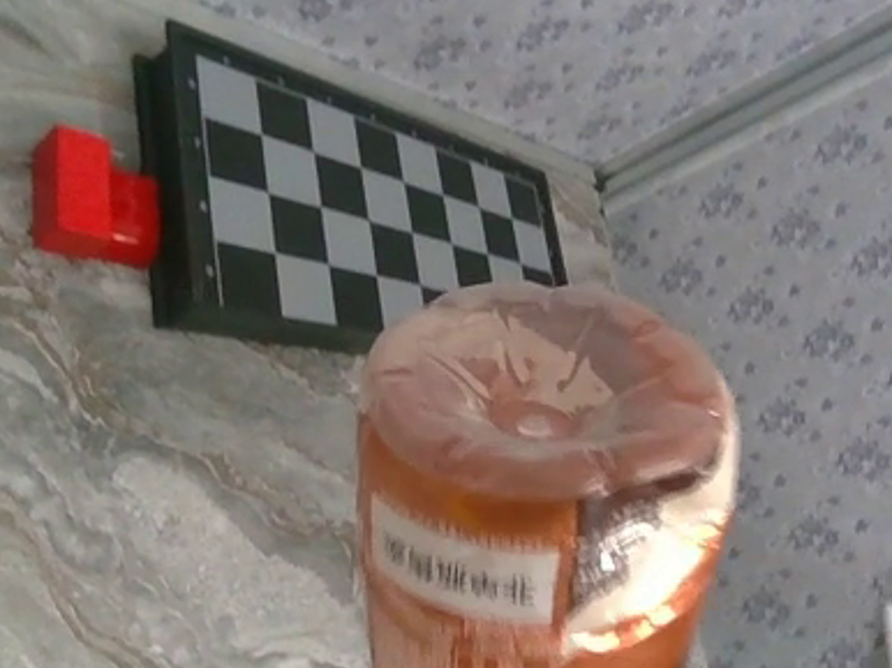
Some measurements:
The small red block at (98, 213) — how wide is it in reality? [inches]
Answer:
2.5 inches.
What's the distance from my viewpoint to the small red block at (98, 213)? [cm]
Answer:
47.0 centimetres.
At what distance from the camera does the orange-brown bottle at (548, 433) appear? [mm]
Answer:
129 millimetres.
